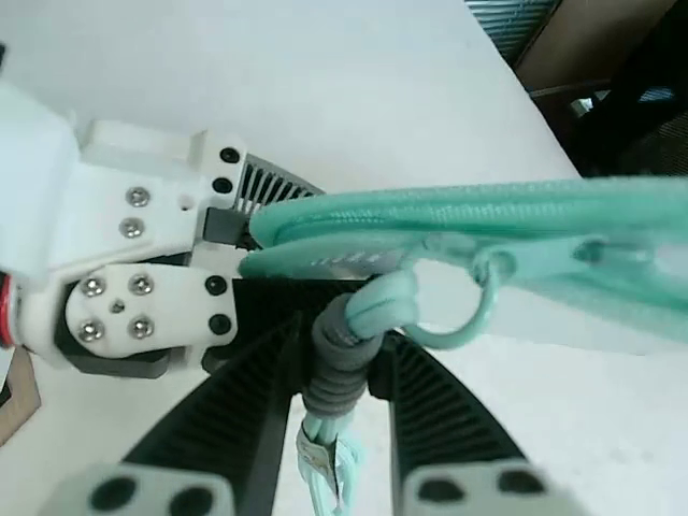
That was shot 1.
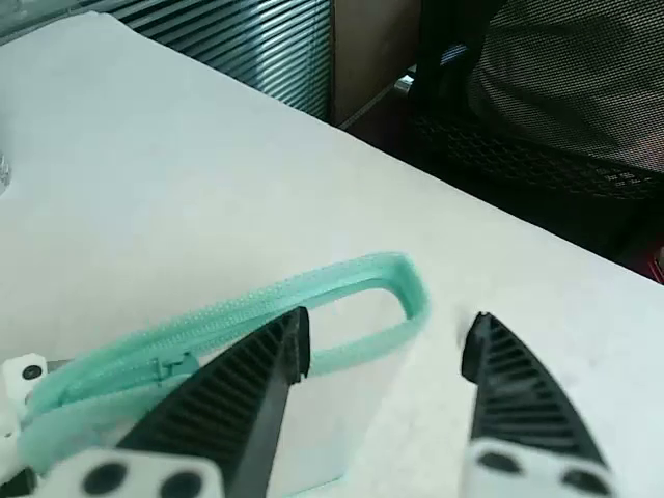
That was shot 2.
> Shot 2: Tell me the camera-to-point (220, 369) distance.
4 inches.
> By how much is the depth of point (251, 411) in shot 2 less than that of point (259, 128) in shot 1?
12 inches.
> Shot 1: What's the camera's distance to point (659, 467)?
16 inches.
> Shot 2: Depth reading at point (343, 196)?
19 inches.
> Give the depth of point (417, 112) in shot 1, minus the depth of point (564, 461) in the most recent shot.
15 inches.
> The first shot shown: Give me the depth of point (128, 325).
6 inches.
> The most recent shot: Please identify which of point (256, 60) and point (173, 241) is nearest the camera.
Point (173, 241).
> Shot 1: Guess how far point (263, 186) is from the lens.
8 inches.
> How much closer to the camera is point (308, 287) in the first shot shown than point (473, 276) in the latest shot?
10 inches.
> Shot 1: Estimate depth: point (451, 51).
21 inches.
